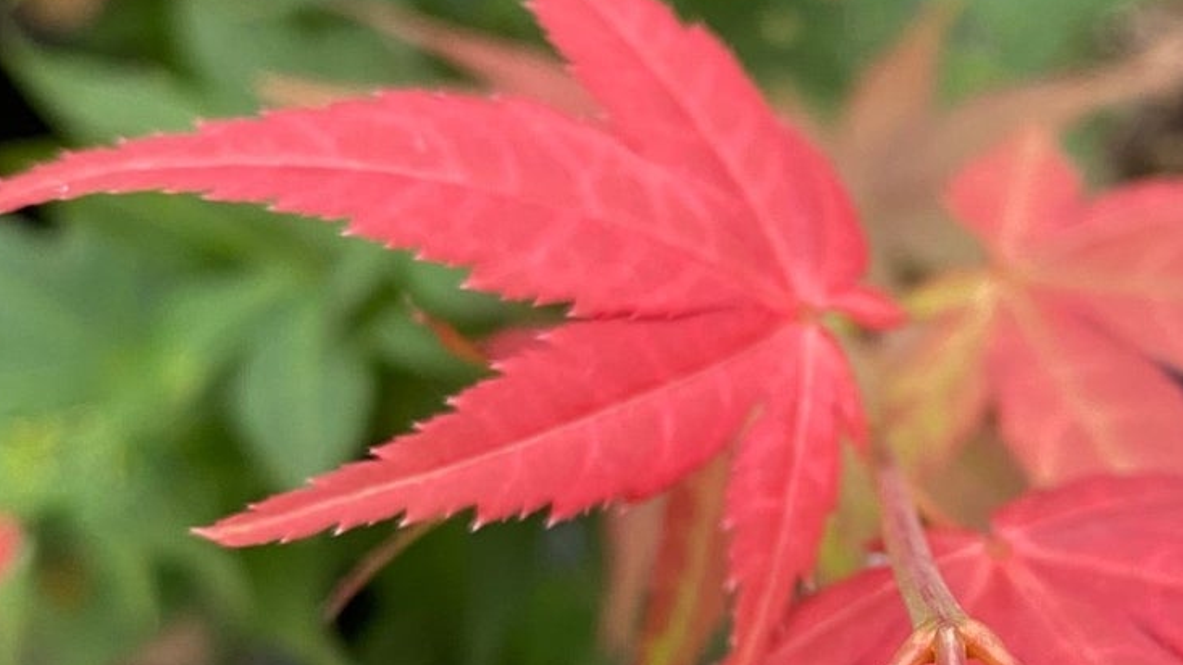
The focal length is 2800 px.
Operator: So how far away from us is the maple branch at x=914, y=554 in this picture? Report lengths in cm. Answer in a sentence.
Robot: By my estimate, the maple branch at x=914, y=554 is 19.1 cm from the camera.
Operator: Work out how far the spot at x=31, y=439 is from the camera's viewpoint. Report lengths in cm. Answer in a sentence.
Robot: The distance from the camera to the spot at x=31, y=439 is 29.1 cm.
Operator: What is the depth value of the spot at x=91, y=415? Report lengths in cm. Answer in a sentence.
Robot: By my estimate, the spot at x=91, y=415 is 29.4 cm from the camera.
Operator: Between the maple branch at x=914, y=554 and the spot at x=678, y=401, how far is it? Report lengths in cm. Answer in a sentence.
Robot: Going straight from the spot at x=678, y=401 to the maple branch at x=914, y=554 covers 2.0 cm.
